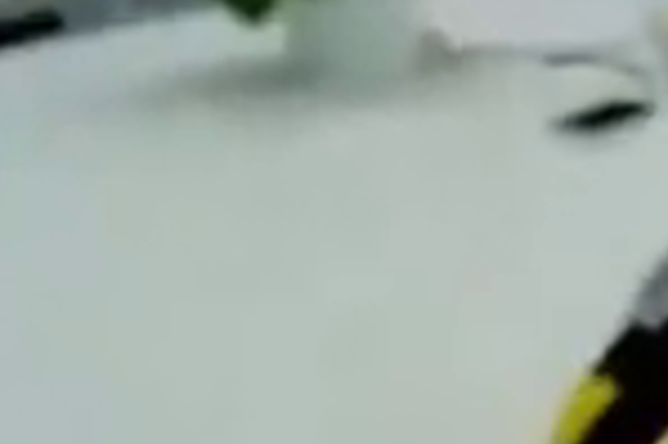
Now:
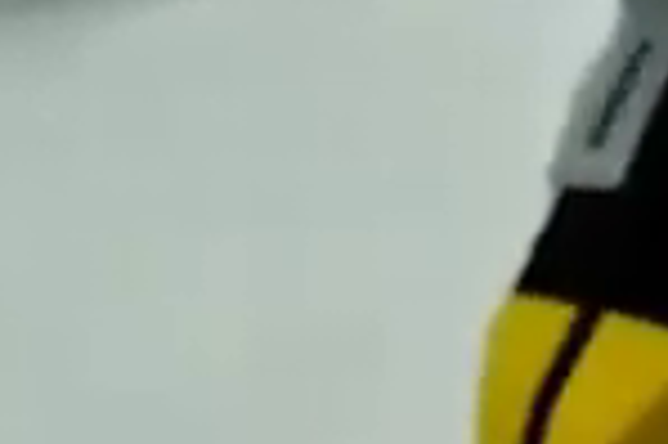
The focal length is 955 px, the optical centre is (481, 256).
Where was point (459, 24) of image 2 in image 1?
[583, 193]
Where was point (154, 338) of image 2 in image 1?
[337, 377]
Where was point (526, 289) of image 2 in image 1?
[599, 373]
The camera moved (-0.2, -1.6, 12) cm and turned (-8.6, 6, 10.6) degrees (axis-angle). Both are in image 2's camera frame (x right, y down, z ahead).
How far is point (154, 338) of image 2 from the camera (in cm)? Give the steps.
In image 1: (337, 377)
Lens distortion: too large to triangulate
Depth ≈ 24.6 cm
